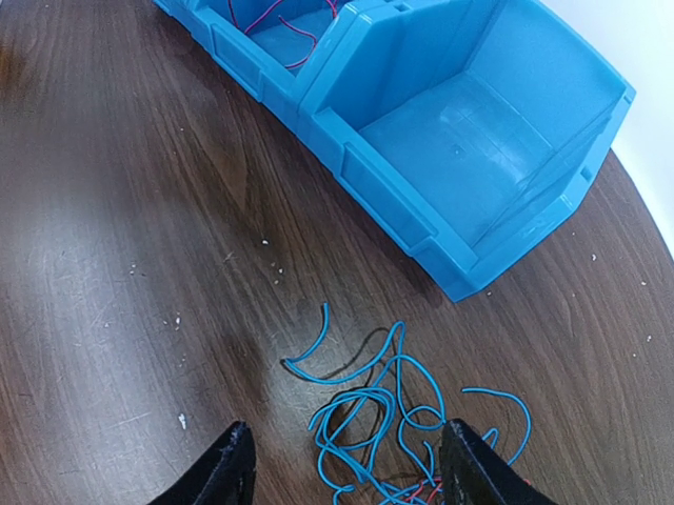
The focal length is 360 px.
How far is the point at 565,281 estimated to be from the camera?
263 millimetres

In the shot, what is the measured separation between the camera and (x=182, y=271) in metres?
0.21

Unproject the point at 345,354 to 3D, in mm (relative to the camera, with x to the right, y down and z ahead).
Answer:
(2, 63, 213)

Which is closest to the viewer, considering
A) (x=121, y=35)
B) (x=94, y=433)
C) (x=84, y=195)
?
(x=94, y=433)

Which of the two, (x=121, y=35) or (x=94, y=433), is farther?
(x=121, y=35)

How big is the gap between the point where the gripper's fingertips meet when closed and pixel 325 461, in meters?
0.12

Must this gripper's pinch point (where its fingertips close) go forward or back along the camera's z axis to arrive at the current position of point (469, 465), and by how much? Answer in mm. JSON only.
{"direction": "back", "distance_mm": 23}

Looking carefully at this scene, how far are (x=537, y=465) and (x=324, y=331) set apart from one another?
0.19 meters

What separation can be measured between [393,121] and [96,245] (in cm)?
24.6

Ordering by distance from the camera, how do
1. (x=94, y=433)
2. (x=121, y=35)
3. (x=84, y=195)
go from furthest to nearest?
(x=121, y=35) → (x=84, y=195) → (x=94, y=433)

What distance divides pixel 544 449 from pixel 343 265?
207 millimetres

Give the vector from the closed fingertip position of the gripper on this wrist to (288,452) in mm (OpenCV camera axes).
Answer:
(-33, 64, 93)

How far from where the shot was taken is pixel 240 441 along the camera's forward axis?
0.08 m

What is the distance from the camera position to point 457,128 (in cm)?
29.2

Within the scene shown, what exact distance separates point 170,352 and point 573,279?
0.32 m

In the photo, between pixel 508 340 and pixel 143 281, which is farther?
pixel 508 340

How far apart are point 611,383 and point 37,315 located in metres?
0.45

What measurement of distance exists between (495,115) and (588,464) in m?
0.33

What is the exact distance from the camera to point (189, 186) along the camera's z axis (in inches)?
9.15

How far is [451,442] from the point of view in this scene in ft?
0.28

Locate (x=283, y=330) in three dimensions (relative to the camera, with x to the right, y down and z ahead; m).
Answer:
(-0.035, 0.049, 0.211)

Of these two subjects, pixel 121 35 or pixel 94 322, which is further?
pixel 121 35

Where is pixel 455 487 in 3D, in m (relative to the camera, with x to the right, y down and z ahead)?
(0.030, 0.063, 0.077)

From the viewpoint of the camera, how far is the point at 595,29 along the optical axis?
0.32 metres

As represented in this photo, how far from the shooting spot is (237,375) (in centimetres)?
19.6

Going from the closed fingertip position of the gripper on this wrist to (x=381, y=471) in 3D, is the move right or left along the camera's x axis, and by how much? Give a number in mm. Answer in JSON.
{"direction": "right", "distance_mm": 23}

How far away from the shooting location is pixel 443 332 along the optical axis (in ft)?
0.75
